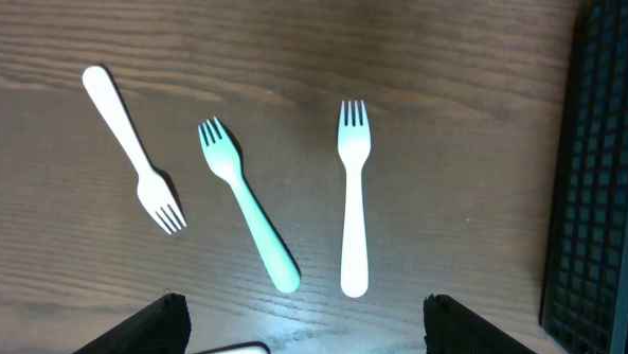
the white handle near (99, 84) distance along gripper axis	233 mm
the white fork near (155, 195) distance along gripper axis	185 mm
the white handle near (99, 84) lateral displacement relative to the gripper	left by 176 mm
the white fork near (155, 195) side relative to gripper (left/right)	left
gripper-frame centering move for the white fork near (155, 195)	left by 124 mm, then down by 58 mm
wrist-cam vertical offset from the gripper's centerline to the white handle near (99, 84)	up by 26 mm
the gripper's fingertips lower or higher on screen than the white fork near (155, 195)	lower
